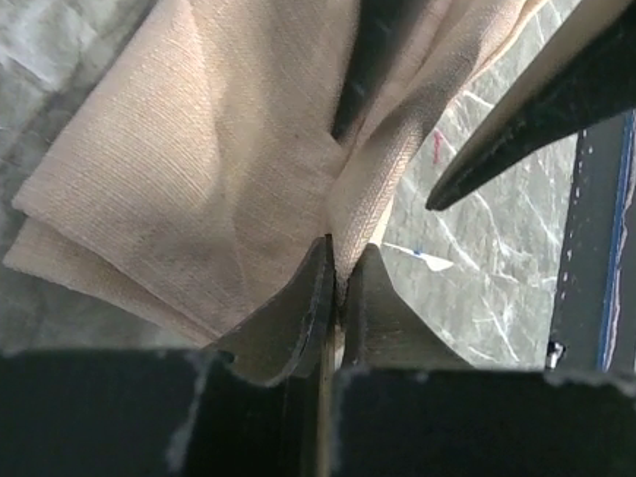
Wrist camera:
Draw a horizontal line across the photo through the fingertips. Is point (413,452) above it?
No.
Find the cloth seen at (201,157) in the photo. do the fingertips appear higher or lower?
The fingertips are lower in the photo.
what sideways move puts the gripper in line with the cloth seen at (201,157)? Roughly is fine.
My estimate is 39 mm left.
